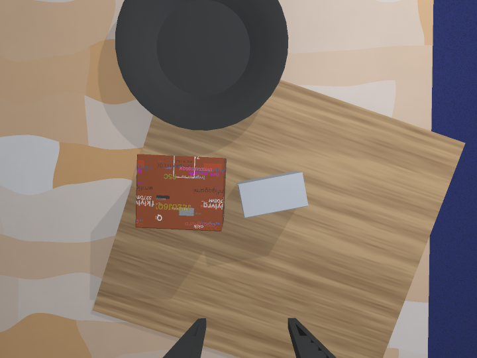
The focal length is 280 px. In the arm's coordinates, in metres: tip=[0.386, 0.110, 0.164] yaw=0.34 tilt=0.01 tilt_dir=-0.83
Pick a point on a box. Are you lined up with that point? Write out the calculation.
Box: pixel (272, 193)
Going straight down, the gripper lands at: (242, 239)
Offset right in the picture ≈ 0.027 m
Offset up in the picture ≈ 0.052 m
Picture right, in the arm's axes = (cos(yaw), sin(yaw)) = (cos(0.34), sin(0.34)) = (0.943, 0.333)
Picture up, in the arm's axes = (-sin(yaw), cos(yaw)) = (-0.333, 0.943)
Move = offset right × picture right + offset up × picture up = 0.027 × (0.943, 0.333) + 0.052 × (-0.333, 0.943) = (0.008, 0.058) m
Target = tip + move = (0.386, 0.110) + (0.008, 0.058) = (0.394, 0.168) m
Length of the move = √(0.008² + 0.058²) = 0.059 m
Lined up (within 0.02 m)? 0.059 ≥ 0.02, so no
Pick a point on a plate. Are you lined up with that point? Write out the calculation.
Plate: pixel (201, 58)
Going straight down, the gripper lands at: (242, 239)
Offset right in the picture ≈ -0.041 m
Offset up in the picture ≈ 0.185 m
Picture right, in the arm's axes = (cos(yaw), sin(yaw)) = (cos(0.34), sin(0.34)) = (0.943, 0.333)
Picture up, in the arm's axes = (-sin(yaw), cos(yaw)) = (-0.333, 0.943)
Move = offset right × picture right + offset up × picture up = -0.041 × (0.943, 0.333) + 0.185 × (-0.333, 0.943) = (-0.100, 0.161) m
Target = tip + move = (0.386, 0.110) + (-0.100, 0.161) = (0.286, 0.271) m
Length of the move = √((-0.100)² + 0.161²) = 0.190 m
Lined up (within 0.02 m)? 0.190 ≥ 0.02, so no
